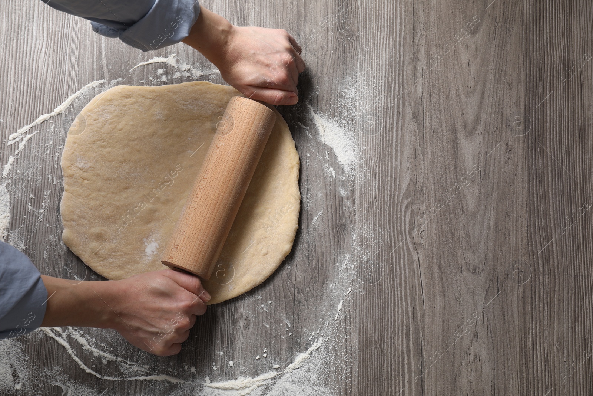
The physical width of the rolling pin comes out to 61mm.
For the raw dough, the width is 319mm.
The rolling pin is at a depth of 517mm.
